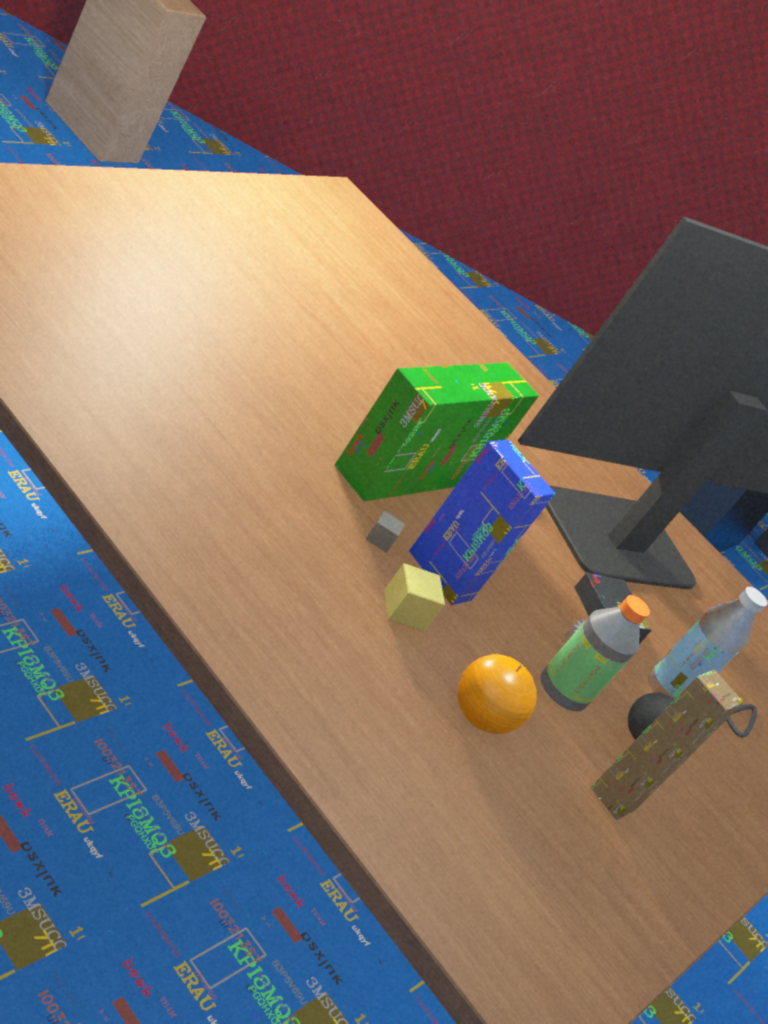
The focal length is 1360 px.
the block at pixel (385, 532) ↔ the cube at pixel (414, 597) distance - 0.4 ft
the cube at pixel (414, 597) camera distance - 4.9 ft
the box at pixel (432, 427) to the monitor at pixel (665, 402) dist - 1.0 ft
